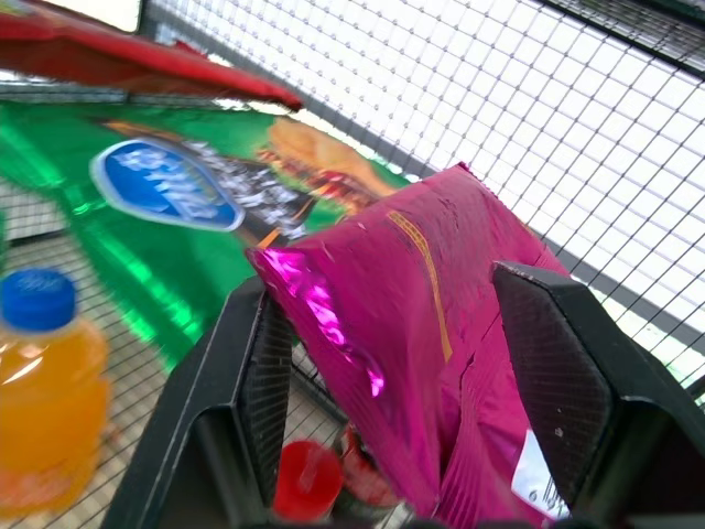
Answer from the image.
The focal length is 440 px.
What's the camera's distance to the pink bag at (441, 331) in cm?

11.5 centimetres

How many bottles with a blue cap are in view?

There is one bottle with a blue cap.

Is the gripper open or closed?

Partly open

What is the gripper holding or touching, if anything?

It has a shiny magenta packet between its jaws.

